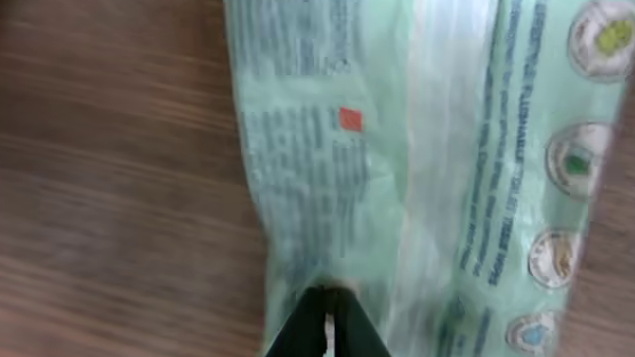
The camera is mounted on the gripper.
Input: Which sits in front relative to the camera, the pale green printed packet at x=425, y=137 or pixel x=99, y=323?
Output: It looks like the pale green printed packet at x=425, y=137 is nearer.
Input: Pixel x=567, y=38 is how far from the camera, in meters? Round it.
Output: It's 0.08 meters away.
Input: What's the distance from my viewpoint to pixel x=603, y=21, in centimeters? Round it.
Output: It's roughly 7 centimeters from the lens.
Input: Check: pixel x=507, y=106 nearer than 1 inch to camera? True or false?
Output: false
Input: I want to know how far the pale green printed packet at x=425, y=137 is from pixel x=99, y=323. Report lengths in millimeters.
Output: I get 128 millimeters.
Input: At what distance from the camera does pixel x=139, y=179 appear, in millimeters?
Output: Its depth is about 115 millimeters.
